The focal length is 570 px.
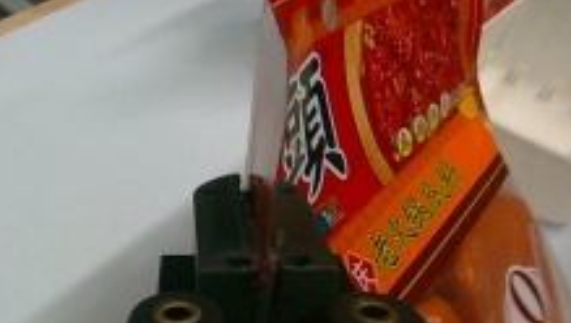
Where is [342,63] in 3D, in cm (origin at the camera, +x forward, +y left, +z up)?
(13.8, -1.3, 2.2)

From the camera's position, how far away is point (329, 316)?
7.3 centimetres

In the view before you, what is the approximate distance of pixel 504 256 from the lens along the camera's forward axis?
18.4 centimetres

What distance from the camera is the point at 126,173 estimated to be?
32.1 centimetres

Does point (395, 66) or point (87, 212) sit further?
point (87, 212)

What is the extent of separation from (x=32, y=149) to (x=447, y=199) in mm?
244

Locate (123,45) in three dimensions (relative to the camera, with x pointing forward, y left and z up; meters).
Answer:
(0.414, 0.120, 0.086)

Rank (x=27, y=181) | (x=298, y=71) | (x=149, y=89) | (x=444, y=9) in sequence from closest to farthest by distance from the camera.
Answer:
1. (x=298, y=71)
2. (x=444, y=9)
3. (x=27, y=181)
4. (x=149, y=89)

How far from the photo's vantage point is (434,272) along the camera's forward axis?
0.164 meters

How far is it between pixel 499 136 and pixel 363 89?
19.8 centimetres

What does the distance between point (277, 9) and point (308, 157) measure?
3.3cm

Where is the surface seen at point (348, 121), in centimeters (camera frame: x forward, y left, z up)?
(14.2, -1.4, 0.9)

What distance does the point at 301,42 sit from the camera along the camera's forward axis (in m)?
0.118

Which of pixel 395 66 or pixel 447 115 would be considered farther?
pixel 447 115

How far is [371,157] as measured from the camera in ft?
0.504

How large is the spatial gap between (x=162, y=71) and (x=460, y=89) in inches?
9.87

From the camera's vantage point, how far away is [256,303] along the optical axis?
0.081 m

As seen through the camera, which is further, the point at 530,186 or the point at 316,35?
the point at 530,186

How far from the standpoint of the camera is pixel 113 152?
33.1cm

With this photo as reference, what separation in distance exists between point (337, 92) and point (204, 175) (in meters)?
0.205

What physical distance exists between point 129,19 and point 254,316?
401 mm

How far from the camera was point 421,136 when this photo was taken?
0.585 feet

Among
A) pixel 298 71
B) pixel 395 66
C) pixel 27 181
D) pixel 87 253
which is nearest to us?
pixel 298 71
